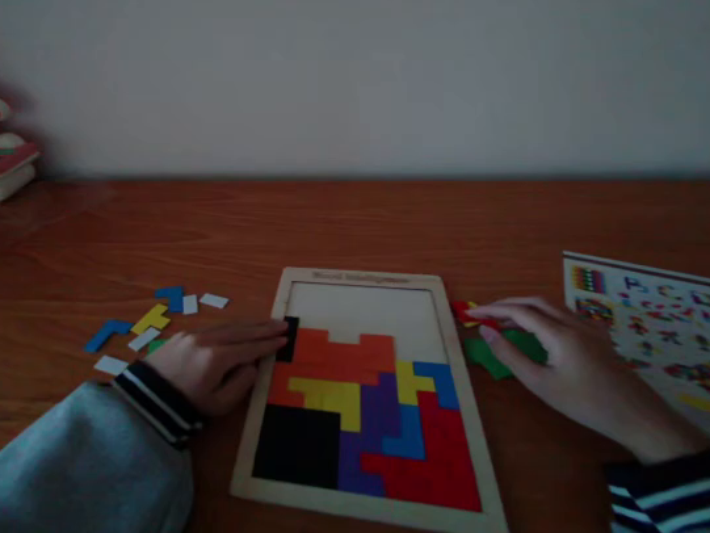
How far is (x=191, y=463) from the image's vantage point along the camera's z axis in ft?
1.056

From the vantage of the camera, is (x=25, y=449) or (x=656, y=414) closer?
(x=25, y=449)

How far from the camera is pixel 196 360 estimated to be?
32.6 cm

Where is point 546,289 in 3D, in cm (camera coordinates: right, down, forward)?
(19.7, 2.3, 50.5)

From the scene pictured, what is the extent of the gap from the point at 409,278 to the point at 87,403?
0.338m

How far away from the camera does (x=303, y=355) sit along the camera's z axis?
406mm

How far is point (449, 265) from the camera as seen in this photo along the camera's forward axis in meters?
0.518

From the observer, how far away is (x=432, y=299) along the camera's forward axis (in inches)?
18.56

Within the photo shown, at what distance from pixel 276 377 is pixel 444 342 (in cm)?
15.9

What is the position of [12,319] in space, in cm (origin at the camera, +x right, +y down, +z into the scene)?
(-37.5, 8.2, 41.0)

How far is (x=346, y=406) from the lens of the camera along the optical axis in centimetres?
37.4

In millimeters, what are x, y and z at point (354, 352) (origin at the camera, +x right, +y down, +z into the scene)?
(-6, 99, 415)

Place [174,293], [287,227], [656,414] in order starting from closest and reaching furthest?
[656,414], [174,293], [287,227]

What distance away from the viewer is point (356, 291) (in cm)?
47.3

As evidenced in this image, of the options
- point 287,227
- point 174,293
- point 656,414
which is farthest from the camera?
point 287,227

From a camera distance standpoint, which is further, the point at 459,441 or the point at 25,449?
the point at 459,441

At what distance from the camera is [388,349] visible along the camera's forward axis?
41.9 cm

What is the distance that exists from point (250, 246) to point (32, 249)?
1.006 feet

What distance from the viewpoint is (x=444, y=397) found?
39.0 cm

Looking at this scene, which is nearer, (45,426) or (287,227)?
(45,426)

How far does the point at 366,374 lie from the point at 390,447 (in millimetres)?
66

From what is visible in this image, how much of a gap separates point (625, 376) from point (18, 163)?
808 mm

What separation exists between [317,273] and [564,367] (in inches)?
9.56
